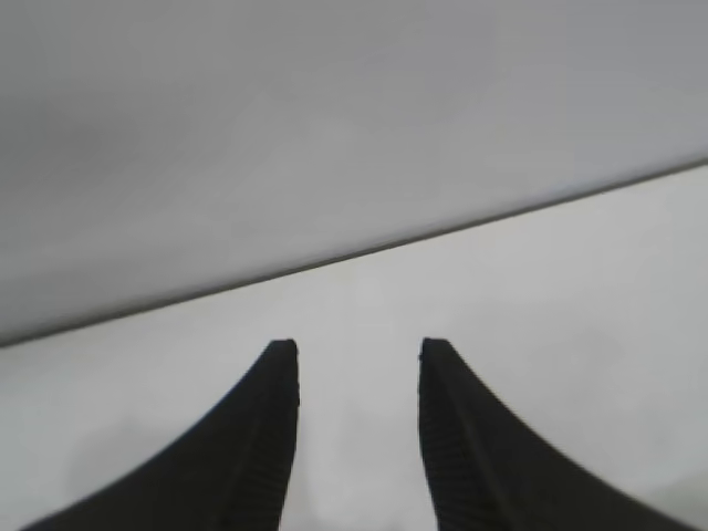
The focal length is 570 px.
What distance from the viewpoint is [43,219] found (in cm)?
25.8

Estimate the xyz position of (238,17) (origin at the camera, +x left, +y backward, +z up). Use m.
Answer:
(0.043, -0.202, 0.082)

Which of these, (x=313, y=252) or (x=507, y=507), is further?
(x=313, y=252)

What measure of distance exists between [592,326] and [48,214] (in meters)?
0.307

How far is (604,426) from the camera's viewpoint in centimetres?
32.6

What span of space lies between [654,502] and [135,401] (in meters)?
0.278

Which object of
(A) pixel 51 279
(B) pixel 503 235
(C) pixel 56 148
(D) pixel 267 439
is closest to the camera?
(D) pixel 267 439

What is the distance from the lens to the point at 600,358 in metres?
0.347

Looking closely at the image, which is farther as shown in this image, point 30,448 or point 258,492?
point 30,448

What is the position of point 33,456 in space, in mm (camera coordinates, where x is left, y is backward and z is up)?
(156, -275, -98)

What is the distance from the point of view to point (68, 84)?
0.201m

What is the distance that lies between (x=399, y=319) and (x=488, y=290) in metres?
0.062

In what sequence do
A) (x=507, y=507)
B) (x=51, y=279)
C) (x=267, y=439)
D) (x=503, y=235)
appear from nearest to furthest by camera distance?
(x=507, y=507), (x=267, y=439), (x=51, y=279), (x=503, y=235)

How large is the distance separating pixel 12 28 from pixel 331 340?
0.211 m

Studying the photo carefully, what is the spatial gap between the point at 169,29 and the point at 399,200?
18.5cm

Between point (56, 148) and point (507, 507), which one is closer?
point (507, 507)

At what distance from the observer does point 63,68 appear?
7.71 inches

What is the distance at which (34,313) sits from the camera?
30.1 cm

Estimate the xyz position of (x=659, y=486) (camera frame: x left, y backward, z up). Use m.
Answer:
(-0.162, -0.312, -0.127)

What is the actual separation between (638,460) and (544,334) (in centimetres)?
8.3

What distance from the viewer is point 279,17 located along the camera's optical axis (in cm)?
20.8

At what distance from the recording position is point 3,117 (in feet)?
0.670

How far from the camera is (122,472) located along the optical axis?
0.912 ft
